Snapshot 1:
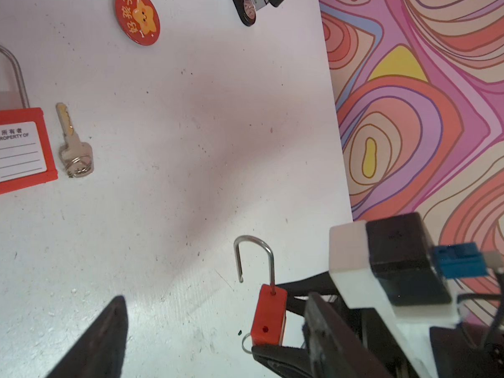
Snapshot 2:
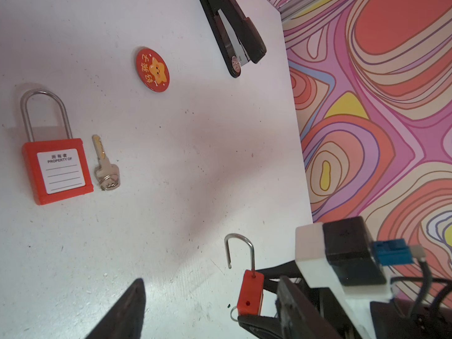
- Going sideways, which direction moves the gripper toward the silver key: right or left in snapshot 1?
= left
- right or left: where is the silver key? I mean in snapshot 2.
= left
